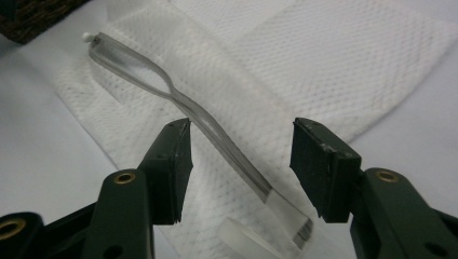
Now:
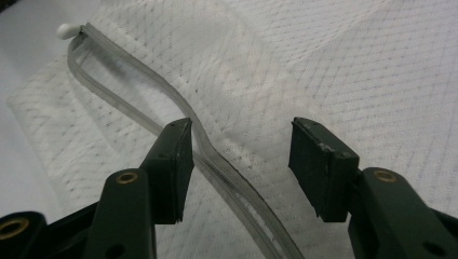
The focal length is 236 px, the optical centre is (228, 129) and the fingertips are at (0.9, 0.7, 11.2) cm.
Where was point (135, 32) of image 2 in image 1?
[129, 33]
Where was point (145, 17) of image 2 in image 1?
[134, 23]
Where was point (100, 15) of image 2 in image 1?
[108, 26]
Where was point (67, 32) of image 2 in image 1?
[87, 38]
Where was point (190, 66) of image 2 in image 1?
[163, 48]
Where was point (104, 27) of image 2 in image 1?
[110, 32]
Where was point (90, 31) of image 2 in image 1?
[102, 36]
